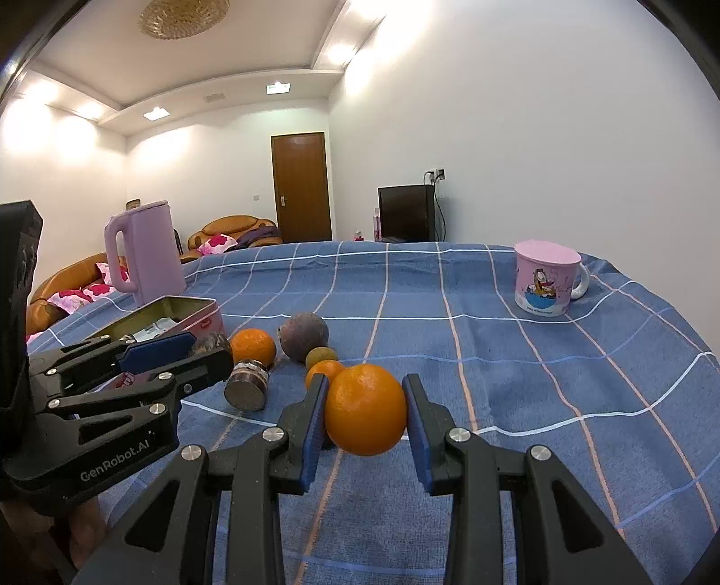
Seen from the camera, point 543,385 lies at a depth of 193 mm.
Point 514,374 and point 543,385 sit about 30 mm from each other.
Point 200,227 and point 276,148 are 1759 mm apart.
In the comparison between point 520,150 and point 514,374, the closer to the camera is point 514,374.
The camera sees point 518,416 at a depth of 169 mm.
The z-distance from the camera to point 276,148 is 3743 mm.
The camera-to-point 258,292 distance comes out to 466 mm.
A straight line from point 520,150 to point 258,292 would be 1227 mm long.
